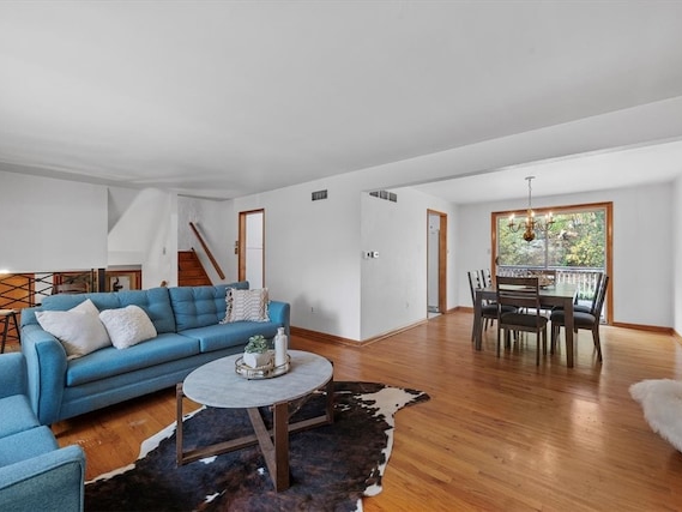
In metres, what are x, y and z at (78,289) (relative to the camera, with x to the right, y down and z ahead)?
(-4.20, 0.54, 5.36)

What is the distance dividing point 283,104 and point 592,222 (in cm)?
599

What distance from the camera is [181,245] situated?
7323mm

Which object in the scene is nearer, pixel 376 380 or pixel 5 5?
pixel 5 5

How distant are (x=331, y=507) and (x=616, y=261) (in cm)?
619

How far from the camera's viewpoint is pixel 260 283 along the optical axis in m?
6.04

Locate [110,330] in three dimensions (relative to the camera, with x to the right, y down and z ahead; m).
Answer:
(-1.95, 0.63, 2.82)

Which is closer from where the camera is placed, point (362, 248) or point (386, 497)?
point (386, 497)

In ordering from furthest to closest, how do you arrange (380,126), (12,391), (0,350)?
(0,350)
(380,126)
(12,391)

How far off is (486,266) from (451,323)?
178cm

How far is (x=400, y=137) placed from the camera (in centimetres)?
310

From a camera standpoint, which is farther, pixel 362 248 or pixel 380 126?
pixel 362 248

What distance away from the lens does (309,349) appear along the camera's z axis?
4.31 metres

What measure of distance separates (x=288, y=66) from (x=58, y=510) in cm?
220

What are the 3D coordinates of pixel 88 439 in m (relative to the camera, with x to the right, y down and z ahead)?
(-1.70, 1.24, 2.25)

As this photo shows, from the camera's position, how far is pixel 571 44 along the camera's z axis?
1715mm

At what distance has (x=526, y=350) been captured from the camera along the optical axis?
4.14 meters

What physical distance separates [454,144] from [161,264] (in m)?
5.33

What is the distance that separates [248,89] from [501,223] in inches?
239

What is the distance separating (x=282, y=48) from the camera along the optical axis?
5.86 feet

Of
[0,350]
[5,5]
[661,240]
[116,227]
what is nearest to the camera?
[5,5]

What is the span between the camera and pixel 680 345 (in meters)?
4.23

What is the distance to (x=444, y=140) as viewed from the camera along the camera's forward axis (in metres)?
3.18
